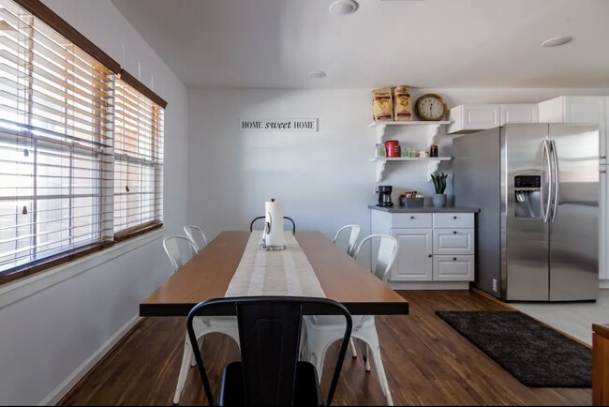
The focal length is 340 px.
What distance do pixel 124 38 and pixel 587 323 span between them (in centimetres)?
440

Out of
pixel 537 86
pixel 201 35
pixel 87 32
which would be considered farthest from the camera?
pixel 537 86

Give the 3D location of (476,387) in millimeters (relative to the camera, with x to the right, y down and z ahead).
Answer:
(903, 967, 1772)

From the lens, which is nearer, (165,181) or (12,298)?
(12,298)

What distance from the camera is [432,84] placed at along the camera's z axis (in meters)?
4.11

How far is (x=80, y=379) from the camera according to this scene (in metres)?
1.93

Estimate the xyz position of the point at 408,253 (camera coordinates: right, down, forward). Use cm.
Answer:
(114, 55, 373)

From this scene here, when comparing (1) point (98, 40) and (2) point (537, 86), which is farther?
(2) point (537, 86)

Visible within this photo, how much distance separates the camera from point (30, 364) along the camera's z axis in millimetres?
1561

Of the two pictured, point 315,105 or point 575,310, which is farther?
point 315,105

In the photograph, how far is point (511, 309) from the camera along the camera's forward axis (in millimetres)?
3203

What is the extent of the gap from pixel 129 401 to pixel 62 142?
185 centimetres

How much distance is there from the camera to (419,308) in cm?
323

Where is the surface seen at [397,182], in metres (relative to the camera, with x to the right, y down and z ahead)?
(1.19, -0.27, 4.32)

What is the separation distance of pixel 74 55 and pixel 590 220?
14.6 ft

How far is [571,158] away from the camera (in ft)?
10.7

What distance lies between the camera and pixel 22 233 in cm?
157

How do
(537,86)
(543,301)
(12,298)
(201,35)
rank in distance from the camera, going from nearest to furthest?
(12,298)
(201,35)
(543,301)
(537,86)

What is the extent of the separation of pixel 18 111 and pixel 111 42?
1.07m

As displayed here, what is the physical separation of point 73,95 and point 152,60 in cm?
131

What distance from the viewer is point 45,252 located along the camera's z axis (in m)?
1.74

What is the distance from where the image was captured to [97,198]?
228cm

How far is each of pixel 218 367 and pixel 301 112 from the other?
10.3ft
